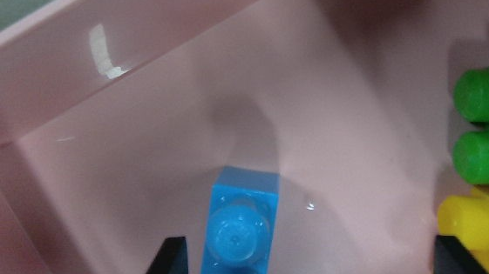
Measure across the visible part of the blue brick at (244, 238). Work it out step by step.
Actual size ≈ 2.9 cm
Edges: (206, 233), (270, 242)
Size in pixels = √((270 - 206)² + (242 - 233)²) = 65 px
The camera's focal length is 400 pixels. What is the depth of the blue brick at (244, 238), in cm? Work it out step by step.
Depth = focal length · actual size / size in pixels = 400 · 2.9 / 65 = 17.8 cm
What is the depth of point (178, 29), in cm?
19.6
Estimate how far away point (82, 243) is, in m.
0.230
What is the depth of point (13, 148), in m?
0.227
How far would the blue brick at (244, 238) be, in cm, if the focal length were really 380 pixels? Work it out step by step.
Depth = focal length · actual size / size in pixels = 380 · 2.9 / 65 = 17.0 cm
